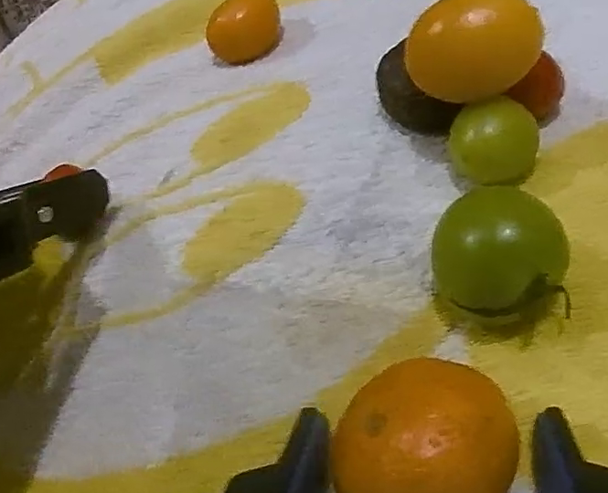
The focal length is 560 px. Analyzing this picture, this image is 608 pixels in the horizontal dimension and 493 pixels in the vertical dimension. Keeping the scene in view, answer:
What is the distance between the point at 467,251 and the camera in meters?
0.127

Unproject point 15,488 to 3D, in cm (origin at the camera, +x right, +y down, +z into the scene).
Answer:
(-9.8, 7.4, 15.3)

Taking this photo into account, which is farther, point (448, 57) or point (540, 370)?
point (448, 57)

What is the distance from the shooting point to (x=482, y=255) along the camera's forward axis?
125mm

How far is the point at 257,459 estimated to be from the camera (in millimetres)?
136

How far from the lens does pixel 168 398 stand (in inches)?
6.20

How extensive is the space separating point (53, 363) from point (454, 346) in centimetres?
13.6

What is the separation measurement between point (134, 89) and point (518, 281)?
9.35 inches

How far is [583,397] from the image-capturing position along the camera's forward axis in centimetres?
11.7

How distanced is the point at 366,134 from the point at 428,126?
2.5 cm

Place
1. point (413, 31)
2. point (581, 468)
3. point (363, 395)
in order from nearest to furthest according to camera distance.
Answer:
point (581, 468)
point (363, 395)
point (413, 31)

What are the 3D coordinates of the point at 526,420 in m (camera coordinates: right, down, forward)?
(0.051, 0.041, 0.120)

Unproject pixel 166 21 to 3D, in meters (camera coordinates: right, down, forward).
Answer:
(-0.091, -0.140, 0.327)

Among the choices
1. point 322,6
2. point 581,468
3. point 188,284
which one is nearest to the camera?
point 581,468

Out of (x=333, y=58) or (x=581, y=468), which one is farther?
(x=333, y=58)

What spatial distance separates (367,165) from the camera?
196 mm

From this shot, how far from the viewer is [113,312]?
0.187m

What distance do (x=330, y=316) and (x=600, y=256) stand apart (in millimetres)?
79

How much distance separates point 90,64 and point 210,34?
100mm

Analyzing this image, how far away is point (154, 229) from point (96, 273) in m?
0.028

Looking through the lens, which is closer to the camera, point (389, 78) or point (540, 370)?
point (540, 370)

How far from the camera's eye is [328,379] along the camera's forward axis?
0.476 feet

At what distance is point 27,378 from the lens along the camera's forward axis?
0.593ft
